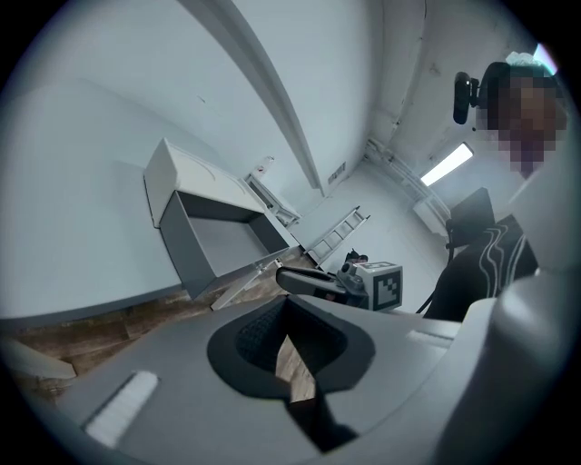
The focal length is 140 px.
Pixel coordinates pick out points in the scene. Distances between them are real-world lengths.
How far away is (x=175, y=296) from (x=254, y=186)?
4.565ft

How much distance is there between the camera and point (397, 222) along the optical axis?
2.89m

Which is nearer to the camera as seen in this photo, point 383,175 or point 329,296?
point 329,296

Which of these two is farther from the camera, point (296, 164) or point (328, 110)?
point (296, 164)

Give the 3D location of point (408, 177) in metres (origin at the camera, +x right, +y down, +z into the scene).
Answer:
(2.606, -1.169, 2.310)

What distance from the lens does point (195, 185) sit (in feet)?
0.57

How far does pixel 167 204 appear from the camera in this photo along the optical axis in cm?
14.1

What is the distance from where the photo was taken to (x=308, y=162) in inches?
81.12

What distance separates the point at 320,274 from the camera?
226 millimetres

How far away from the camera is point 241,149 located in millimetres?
1162

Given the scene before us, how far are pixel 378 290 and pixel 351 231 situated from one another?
10.933 feet

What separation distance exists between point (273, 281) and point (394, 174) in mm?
3628

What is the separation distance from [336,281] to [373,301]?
64mm

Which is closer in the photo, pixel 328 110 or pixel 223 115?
pixel 223 115

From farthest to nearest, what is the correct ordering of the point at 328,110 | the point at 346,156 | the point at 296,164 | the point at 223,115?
1. the point at 346,156
2. the point at 296,164
3. the point at 328,110
4. the point at 223,115

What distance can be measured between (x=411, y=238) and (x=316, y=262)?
2519mm

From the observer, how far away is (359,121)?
5.700 feet

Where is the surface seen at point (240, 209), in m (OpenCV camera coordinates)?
(-0.103, -0.046, 0.275)

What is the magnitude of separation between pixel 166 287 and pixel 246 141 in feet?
4.55

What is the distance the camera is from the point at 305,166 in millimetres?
2143

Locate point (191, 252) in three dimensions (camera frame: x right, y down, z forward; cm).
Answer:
(-10.3, 2.2, 12.5)

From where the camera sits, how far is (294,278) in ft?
0.62

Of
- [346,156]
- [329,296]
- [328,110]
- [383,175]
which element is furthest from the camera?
[383,175]
